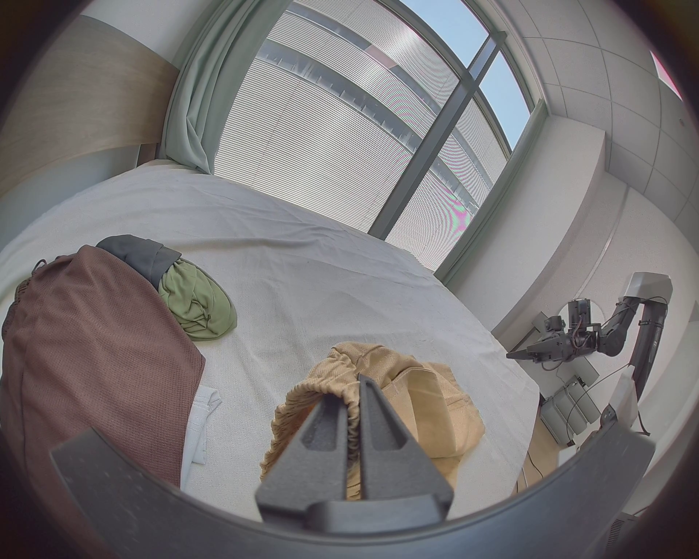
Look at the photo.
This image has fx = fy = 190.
Q1. point (x=233, y=270) vs point (x=197, y=149), which is further away
a: point (x=197, y=149) b: point (x=233, y=270)
A1. a: point (x=197, y=149)

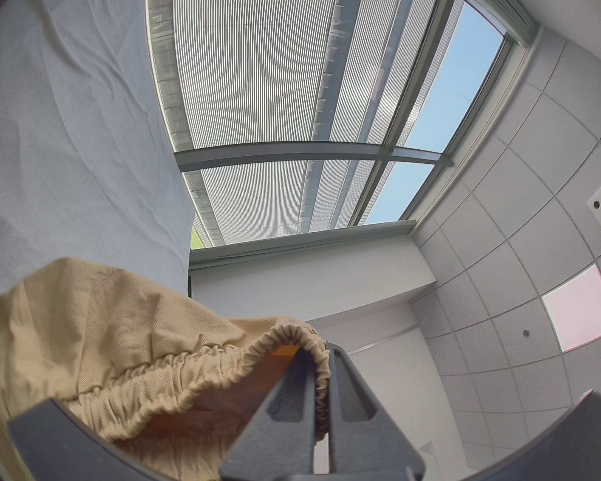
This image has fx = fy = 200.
Q2. point (x=299, y=85) vs point (x=455, y=200), which is further away
a: point (x=455, y=200) b: point (x=299, y=85)
A2. a: point (x=455, y=200)

